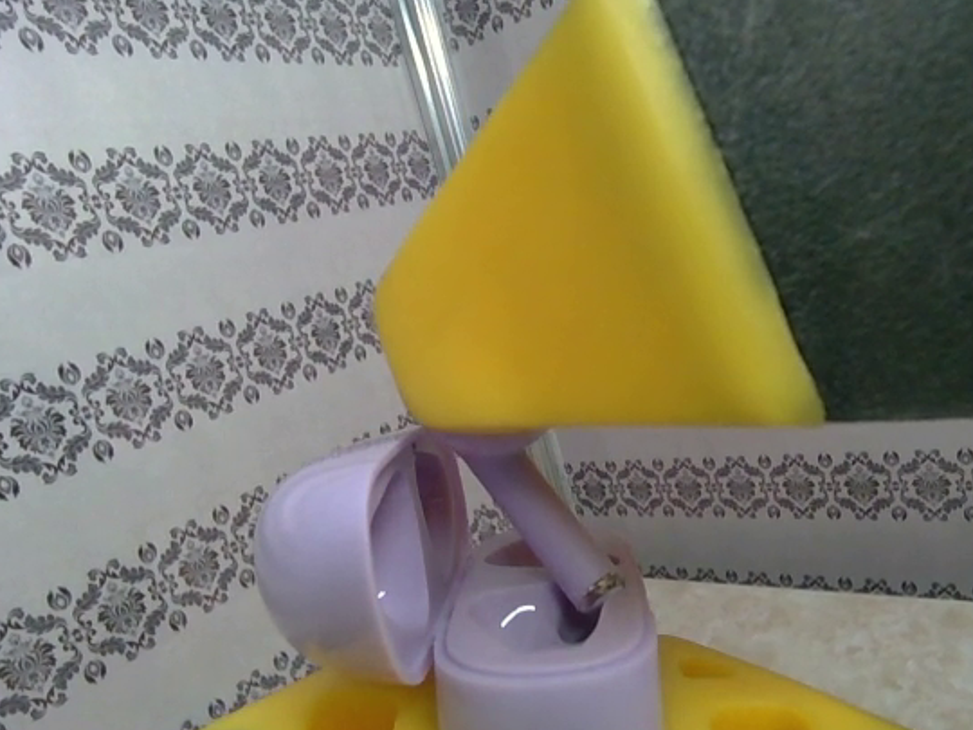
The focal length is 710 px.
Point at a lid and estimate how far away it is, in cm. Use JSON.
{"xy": [361, 538], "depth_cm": 6.0}
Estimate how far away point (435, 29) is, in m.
0.726
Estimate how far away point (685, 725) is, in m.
0.066
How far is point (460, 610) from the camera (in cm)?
6.9
